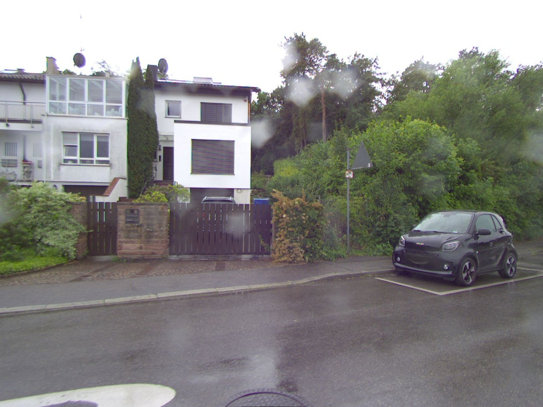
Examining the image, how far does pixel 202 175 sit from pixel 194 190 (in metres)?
0.97

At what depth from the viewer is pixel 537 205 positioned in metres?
19.4

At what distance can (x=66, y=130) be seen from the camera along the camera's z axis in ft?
55.6

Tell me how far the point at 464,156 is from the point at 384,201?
16.8ft

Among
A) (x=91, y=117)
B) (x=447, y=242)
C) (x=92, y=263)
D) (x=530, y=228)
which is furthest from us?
(x=530, y=228)

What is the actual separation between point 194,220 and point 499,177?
15219 mm

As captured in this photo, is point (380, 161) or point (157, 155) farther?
point (157, 155)

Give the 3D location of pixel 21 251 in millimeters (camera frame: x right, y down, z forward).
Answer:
(-5504, 1026, 7372)

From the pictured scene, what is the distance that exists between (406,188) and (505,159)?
834 centimetres

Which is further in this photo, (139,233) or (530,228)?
(530,228)

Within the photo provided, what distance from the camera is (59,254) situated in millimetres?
8091

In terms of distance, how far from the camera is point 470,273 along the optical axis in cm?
694

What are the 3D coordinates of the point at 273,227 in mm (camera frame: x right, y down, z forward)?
(44, 647, 9271)

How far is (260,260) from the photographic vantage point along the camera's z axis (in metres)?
9.17

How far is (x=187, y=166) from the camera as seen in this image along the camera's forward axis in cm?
1769

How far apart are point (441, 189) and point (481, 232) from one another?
5210 millimetres

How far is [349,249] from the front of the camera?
32.9ft

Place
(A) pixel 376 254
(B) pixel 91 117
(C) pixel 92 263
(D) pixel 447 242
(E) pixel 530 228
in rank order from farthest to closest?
(E) pixel 530 228, (B) pixel 91 117, (A) pixel 376 254, (C) pixel 92 263, (D) pixel 447 242

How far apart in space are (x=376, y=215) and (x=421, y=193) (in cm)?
202

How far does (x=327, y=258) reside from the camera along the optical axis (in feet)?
29.0

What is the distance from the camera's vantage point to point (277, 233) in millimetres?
8667

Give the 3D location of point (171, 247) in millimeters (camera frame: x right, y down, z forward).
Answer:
(-2754, 1161, 9245)

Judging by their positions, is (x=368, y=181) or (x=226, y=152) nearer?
(x=368, y=181)
